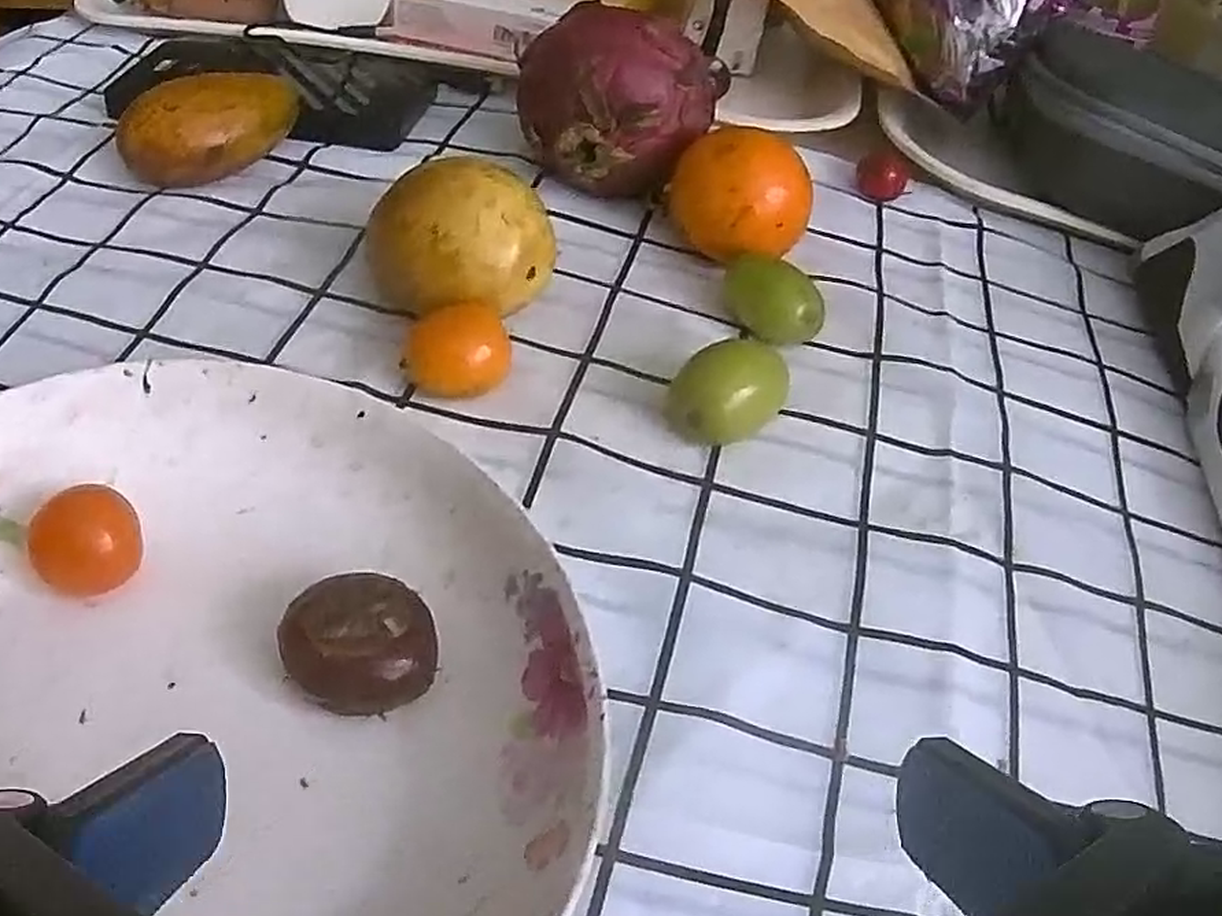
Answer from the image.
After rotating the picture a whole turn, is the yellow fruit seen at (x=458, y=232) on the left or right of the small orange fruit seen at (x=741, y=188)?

left

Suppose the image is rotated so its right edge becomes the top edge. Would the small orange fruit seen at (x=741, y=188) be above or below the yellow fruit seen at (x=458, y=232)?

above

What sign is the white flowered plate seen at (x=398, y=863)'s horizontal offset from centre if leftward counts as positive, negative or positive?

positive

